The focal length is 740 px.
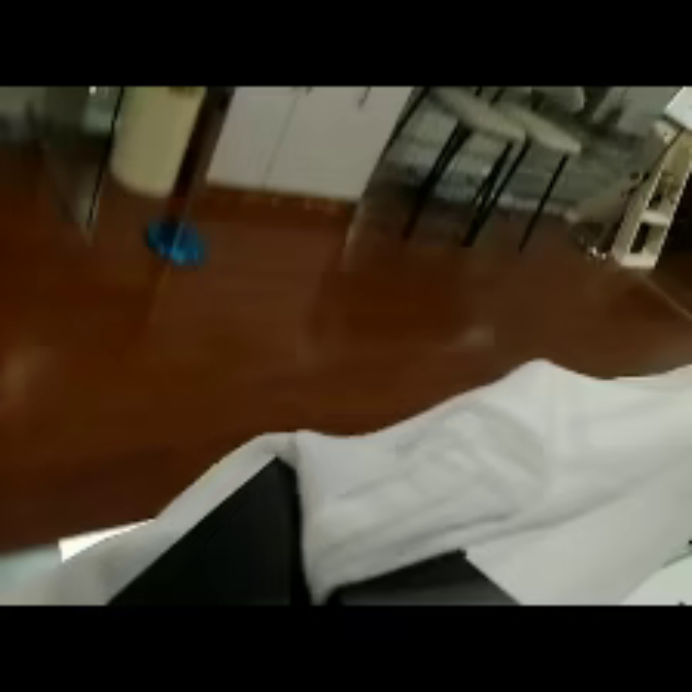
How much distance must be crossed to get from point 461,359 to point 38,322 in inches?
67.47

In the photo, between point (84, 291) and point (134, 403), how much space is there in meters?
0.51

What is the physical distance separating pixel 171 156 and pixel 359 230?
3.642 ft

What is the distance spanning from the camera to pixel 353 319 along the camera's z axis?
304.5 cm

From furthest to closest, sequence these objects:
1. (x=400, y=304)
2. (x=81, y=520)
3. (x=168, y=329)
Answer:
(x=400, y=304)
(x=168, y=329)
(x=81, y=520)

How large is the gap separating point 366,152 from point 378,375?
50.87 inches

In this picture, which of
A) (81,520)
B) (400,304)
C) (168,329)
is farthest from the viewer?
(400,304)

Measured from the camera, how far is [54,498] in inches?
71.30

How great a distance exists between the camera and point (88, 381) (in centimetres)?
215.5

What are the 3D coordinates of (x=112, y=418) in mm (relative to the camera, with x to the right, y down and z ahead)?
(-588, 170, 2083)

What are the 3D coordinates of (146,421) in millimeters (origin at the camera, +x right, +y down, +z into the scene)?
(-503, 183, 2128)

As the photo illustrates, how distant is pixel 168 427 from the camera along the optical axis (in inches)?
84.30

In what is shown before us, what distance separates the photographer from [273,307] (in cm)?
286.0

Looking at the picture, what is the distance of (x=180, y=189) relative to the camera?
10.443ft

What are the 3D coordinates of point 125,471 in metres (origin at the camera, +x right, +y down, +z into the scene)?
(-0.521, 0.299, 1.960)

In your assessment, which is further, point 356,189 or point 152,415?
point 356,189

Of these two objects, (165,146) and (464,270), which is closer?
(165,146)

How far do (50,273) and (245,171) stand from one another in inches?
43.90

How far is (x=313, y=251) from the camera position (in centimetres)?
333.5

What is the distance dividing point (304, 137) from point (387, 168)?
68.8cm

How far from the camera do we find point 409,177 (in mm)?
3958

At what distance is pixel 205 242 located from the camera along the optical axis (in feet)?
9.88

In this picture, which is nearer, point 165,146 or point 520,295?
point 165,146
